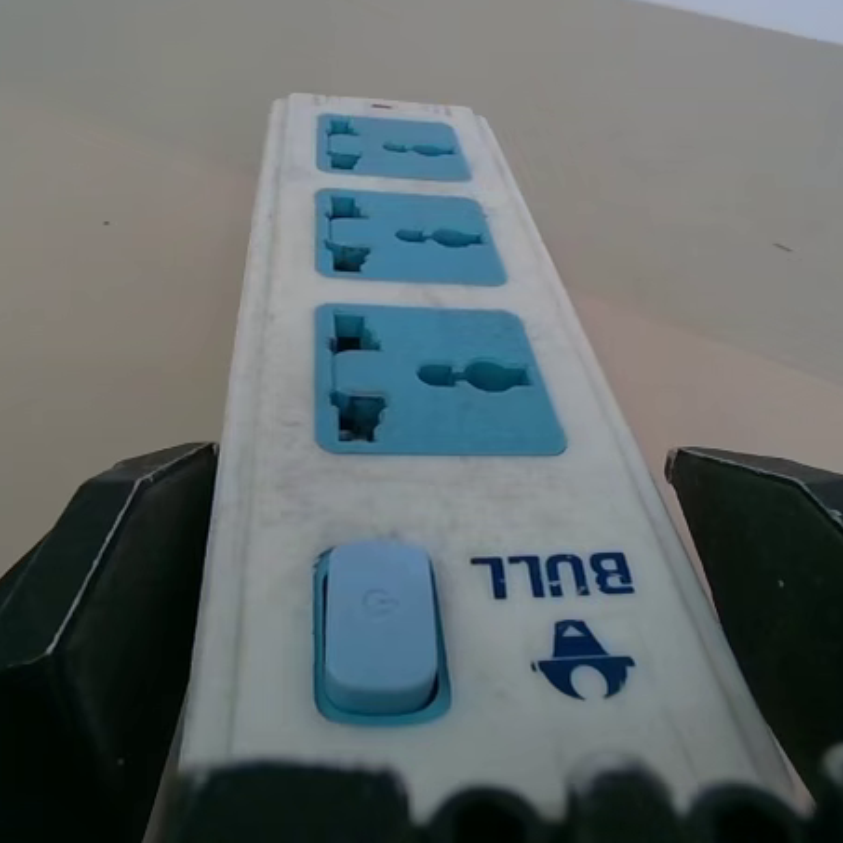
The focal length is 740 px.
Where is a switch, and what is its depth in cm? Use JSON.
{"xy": [382, 655], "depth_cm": 6.6}
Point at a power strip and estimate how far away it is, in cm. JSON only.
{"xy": [443, 540], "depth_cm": 7.9}
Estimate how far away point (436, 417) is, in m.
0.093
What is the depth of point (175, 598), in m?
0.079
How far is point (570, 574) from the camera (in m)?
0.077
